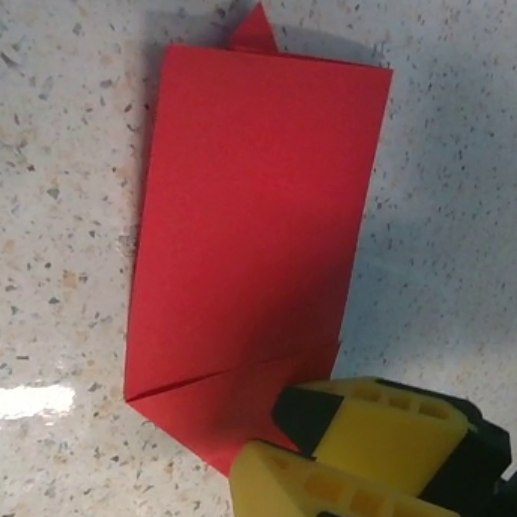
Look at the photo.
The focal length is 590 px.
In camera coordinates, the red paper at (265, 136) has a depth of 17 centimeters.
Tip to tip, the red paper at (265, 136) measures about 13 centimeters.
